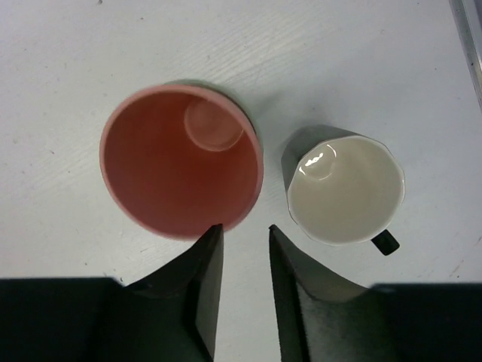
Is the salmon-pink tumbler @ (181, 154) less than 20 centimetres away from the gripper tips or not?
yes
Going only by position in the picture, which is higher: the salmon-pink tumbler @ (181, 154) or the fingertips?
the salmon-pink tumbler @ (181, 154)
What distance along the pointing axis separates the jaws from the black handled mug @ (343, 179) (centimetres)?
approx. 11.3 centimetres
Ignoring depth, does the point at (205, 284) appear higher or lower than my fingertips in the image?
lower
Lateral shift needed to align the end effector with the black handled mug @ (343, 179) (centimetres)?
9.8 centimetres right
